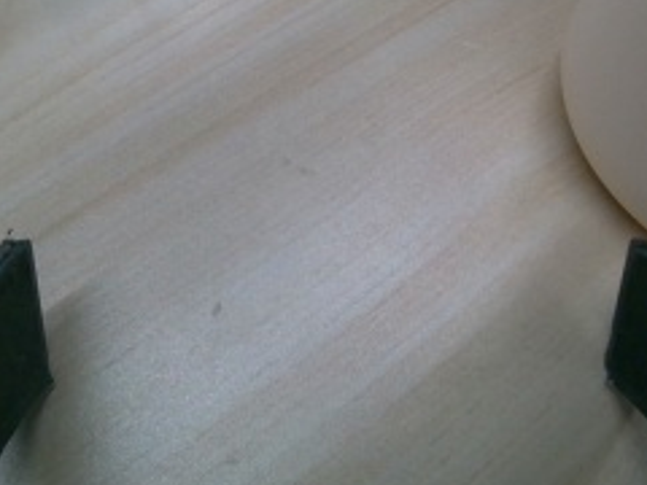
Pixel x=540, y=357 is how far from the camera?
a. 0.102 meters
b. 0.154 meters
a
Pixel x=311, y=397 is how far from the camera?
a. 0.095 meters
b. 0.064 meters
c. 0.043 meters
a
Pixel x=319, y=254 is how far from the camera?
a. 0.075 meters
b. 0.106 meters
b
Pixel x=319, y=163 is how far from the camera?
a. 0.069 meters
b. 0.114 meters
b
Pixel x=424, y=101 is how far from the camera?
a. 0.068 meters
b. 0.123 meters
b
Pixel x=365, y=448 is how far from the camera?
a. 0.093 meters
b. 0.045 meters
a
